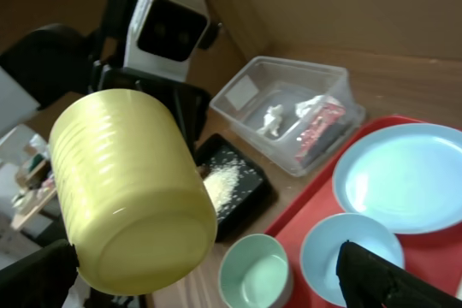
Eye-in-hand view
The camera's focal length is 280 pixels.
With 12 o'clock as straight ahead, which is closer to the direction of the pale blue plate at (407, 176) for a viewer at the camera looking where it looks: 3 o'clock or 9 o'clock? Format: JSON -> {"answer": "3 o'clock"}
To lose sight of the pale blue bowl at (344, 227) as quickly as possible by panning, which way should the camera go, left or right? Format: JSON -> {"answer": "left"}
